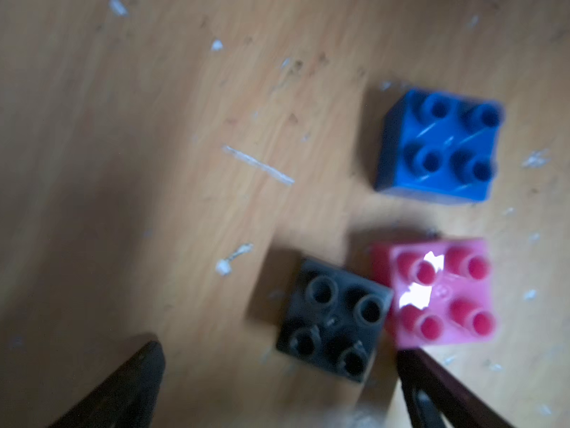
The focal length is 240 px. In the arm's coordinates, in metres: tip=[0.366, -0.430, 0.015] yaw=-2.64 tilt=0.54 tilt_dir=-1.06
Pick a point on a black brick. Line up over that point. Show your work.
Black brick: at (331, 318)
Going straight down, the gripper lands at: (274, 351)
Gap right in the picture ≈ 0.019 m
Gap up in the picture ≈ 0.018 m
Picture right, in the arm's axes = (cos(yaw), sin(yaw)) = (cos(-2.64), sin(-2.64)) = (-0.877, -0.481)
Picture up, in the arm's axes = (-sin(yaw), cos(yaw)) = (0.481, -0.877)
Move = gap right × picture right + gap up × picture up = 0.019 × (-0.877, -0.481) + 0.018 × (0.481, -0.877) = (-0.008, -0.025) m
Goal = tip + move = (0.366, -0.430) + (-0.008, -0.025) = (0.358, -0.455) m
Distance to move = √((-0.008)² + (-0.025)²) = 0.026 m
Lined up before the move (within 0.02 m)? 0.026 ≥ 0.02, so no
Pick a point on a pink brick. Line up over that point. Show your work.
Pink brick: at (443, 293)
Going straight down, the gripper lands at: (274, 351)
Gap right in the picture ≈ 0.056 m
Gap up in the picture ≈ 0.026 m
Picture right, in the arm's axes = (cos(yaw), sin(yaw)) = (cos(-2.64), sin(-2.64)) = (-0.877, -0.481)
Picture up, in the arm's axes = (-sin(yaw), cos(yaw)) = (0.481, -0.877)
Move = gap right × picture right + gap up × picture up = 0.056 × (-0.877, -0.481) + 0.026 × (0.481, -0.877) = (-0.037, -0.050) m
Goal = tip + move = (0.366, -0.430) + (-0.037, -0.050) = (0.329, -0.480) m
Distance to move = √((-0.037)² + (-0.050)²) = 0.062 m
Lined up before the move (within 0.02 m)? 0.062 ≥ 0.02, so no
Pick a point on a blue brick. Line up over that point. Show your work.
Blue brick: at (438, 144)
Going straight down, the gripper lands at: (274, 351)
Gap right in the picture ≈ 0.055 m
Gap up in the picture ≈ 0.071 m
Picture right, in the arm's axes = (cos(yaw), sin(yaw)) = (cos(-2.64), sin(-2.64)) = (-0.877, -0.481)
Picture up, in the arm's axes = (-sin(yaw), cos(yaw)) = (0.481, -0.877)
Move = gap right × picture right + gap up × picture up = 0.055 × (-0.877, -0.481) + 0.071 × (0.481, -0.877) = (-0.014, -0.089) m
Goal = tip + move = (0.366, -0.430) + (-0.014, -0.089) = (0.352, -0.519) m
Distance to move = √((-0.014)² + (-0.089)²) = 0.090 m
Lined up before the move (within 0.02 m)? 0.090 ≥ 0.02, so no
